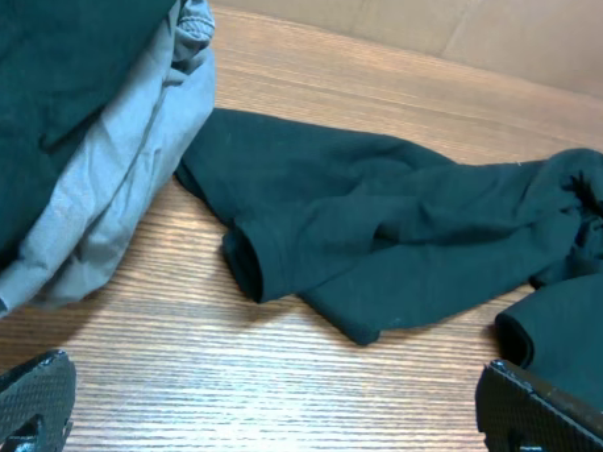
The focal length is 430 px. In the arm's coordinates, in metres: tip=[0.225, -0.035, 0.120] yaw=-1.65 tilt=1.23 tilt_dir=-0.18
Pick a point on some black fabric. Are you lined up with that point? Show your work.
Black fabric: at (387, 231)
Spot straight below the gripper: below the picture
Error right in the picture: about 0.118 m
Error up in the picture: about 0.174 m
Picture right, in the arm's axes = (cos(yaw), sin(yaw)) = (cos(-1.65), sin(-1.65)) = (-0.079, -0.997)
Picture up, in the arm's axes = (-sin(yaw), cos(yaw)) = (0.997, -0.079)
Move = error right * picture right + error up * picture up = 0.118 * (-0.079, -0.997) + 0.174 * (0.997, -0.079) = (0.164, -0.131) m
Goal = tip + move = (0.225, -0.035) + (0.164, -0.131) = (0.389, -0.166) m
Distance to move = sqrt(0.164^2 + (-0.131)^2) = 0.210 m
Lined up (within 0.02 m)? 0.210 >= 0.02, so no
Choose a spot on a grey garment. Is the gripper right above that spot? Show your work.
Grey garment: at (124, 162)
Spot straight below the gripper: below the picture
Error right in the picture: about -0.058 m
Error up in the picture: about 0.108 m
Picture right, in the arm's axes = (cos(yaw), sin(yaw)) = (cos(-1.65), sin(-1.65)) = (-0.079, -0.997)
Picture up, in the arm's axes = (-sin(yaw), cos(yaw)) = (0.997, -0.079)
Move = error right * picture right + error up * picture up = -0.058 * (-0.079, -0.997) + 0.108 * (0.997, -0.079) = (0.112, 0.049) m
Goal = tip + move = (0.225, -0.035) + (0.112, 0.049) = (0.337, 0.014) m
Distance to move = sqrt(0.112^2 + 0.049^2) = 0.122 m
Lined up (within 0.02 m)? 0.122 >= 0.02, so no
